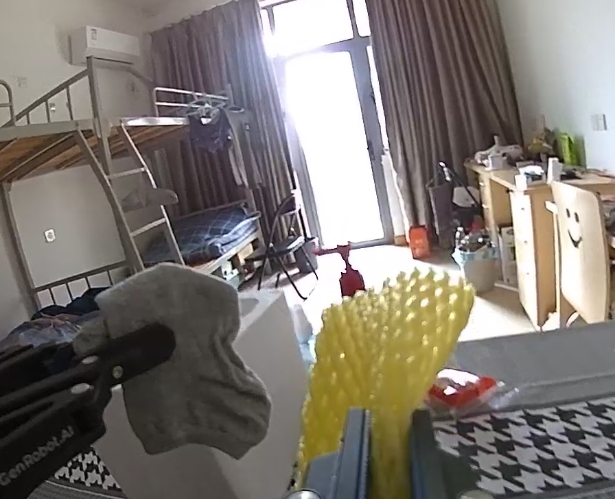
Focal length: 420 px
Question: So how far away from us is point (143, 171) in this picture? No need to be exact. Reply in plain English.
Answer: 2.1 m from the camera.

Question: What's the z-distance of point (301, 287) from the camera? No need to be exact. Reply in plain English.
Answer: Its depth is about 3.3 m.

Question: depth from camera for point (551, 391)
No need to be exact. Reply in plain English.
Answer: Around 0.4 m.

